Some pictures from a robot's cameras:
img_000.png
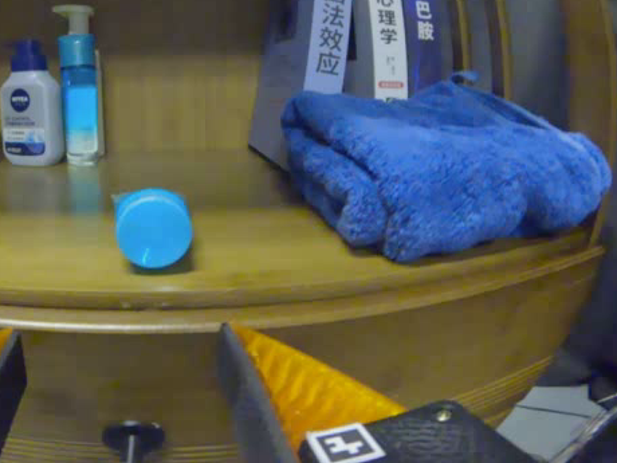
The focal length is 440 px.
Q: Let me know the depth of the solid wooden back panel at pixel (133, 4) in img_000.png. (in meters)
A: 0.407 m
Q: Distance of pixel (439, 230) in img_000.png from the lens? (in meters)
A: 0.190 m
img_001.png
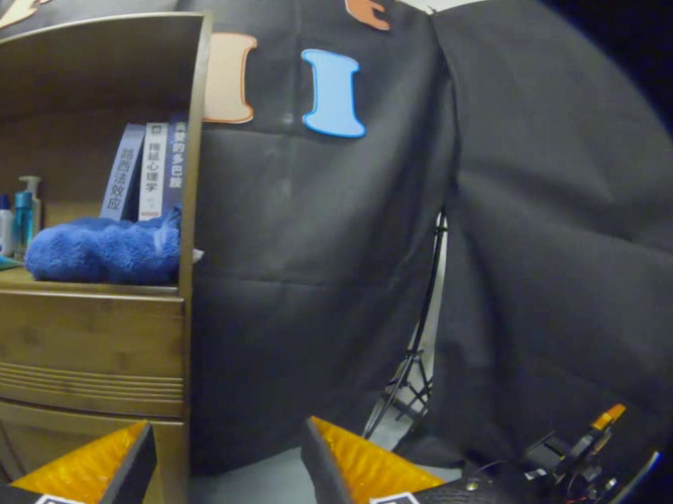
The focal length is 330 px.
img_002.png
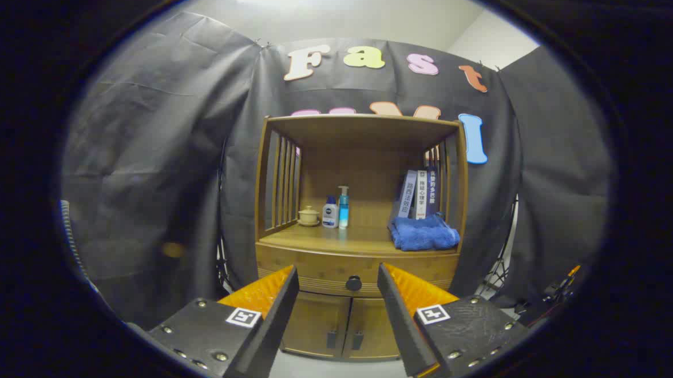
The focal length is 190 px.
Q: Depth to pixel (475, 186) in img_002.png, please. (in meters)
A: 0.764 m
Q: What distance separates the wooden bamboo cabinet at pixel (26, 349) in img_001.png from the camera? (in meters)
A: 0.198 m
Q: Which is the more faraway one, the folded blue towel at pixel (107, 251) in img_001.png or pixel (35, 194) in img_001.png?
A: pixel (35, 194) in img_001.png
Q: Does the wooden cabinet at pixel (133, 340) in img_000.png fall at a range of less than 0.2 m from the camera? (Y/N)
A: Y
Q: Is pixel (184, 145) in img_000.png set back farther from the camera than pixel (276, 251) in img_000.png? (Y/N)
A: Y
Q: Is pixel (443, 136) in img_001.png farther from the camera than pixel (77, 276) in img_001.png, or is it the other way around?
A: pixel (443, 136) in img_001.png
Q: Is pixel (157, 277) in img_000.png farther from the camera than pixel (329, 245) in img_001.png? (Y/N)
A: N
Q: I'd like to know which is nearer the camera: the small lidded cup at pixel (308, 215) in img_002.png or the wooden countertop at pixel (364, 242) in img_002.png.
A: the wooden countertop
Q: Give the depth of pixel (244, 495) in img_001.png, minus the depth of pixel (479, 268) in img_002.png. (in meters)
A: -0.127 m
